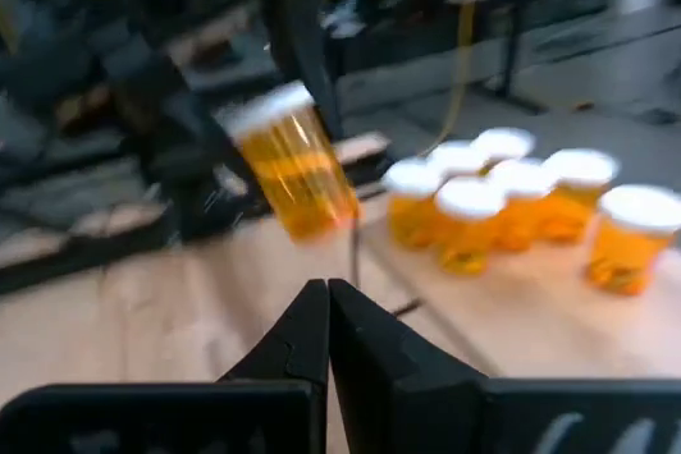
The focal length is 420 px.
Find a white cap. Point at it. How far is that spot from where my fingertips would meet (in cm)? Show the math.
Where the fingertips would meet: pixel (332, 293), depth ≈ 10.9 cm
White cap: pixel (470, 198), depth ≈ 29.9 cm
Forward = object depth − fingertip depth = 29.9 − 10.9 = 19.0 cm
Right of the fingertips ≈ 11.8 cm
Down from the fingertips ≈ -3.6 cm
Total distance = √(forward² + right² + down²) = √(19.0² + 11.8² + (-3.6)²) = 22.7 cm
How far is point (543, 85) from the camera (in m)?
3.308
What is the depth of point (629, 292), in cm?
28.5
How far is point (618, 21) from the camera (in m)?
4.253
